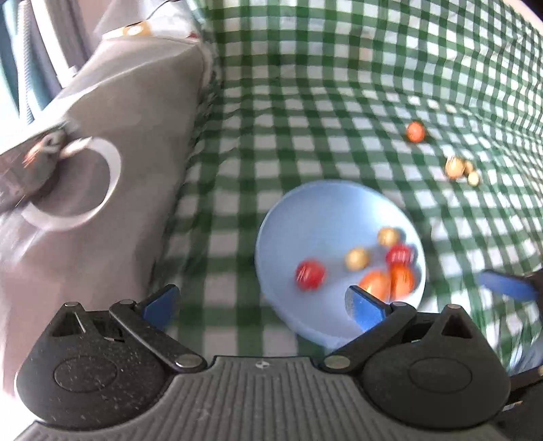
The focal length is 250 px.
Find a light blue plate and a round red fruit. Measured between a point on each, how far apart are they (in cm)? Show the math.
Light blue plate: at (321, 219), depth ≈ 29.4 cm
Round red fruit: at (310, 271), depth ≈ 23.8 cm
Difference across the image ≈ 5.7 cm
Depth difference = 29.4 − 23.8 = 5.6 cm
Total distance = √(difference across the image² + depth difference²) = √(5.7² + 5.6²) = 8.0 cm
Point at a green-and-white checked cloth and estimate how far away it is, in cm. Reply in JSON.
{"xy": [326, 83], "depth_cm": 47.6}
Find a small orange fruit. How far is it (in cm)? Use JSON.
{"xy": [415, 132], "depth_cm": 37.5}
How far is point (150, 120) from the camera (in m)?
0.232
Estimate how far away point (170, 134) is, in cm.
26.9
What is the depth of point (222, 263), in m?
0.267
